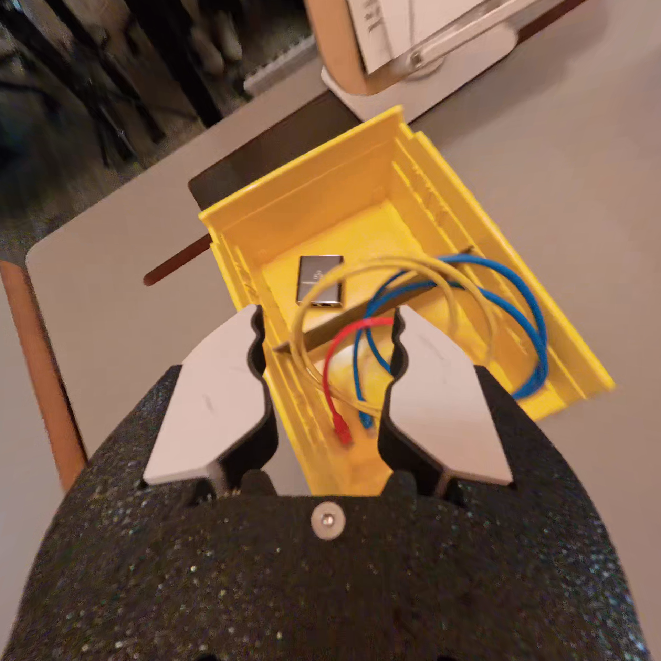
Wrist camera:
Q1. between the spot at pixel (562, 10) and the spot at pixel (296, 10) which is further from camera
A1. The spot at pixel (296, 10).

Q2. How far are the spot at pixel (376, 477) and the spot at pixel (562, 10) from each other? Use centimetres.
A2. 62.8 cm.

Q3. How far off is the spot at pixel (554, 371) from whoever took this picture? Use centimetres.
A3. 21.9 cm.

Q4. Of the spot at pixel (376, 477) and the spot at pixel (140, 85), which one is farther from the camera?
A4. The spot at pixel (140, 85).

Q5. Which is farther from the spot the photo was taken from, the spot at pixel (538, 400) or the spot at pixel (239, 134)?
A5. The spot at pixel (239, 134).

Q6. Estimate how far the spot at pixel (538, 400) lies from the spot at pixel (140, 85) in the physical scene. Use centimetres.
A6. 221.1 cm.

Q7. Estimate the real-world distance between the spot at pixel (554, 371) and the spot at pixel (239, 134). Use centimetres.
A7. 48.4 cm.

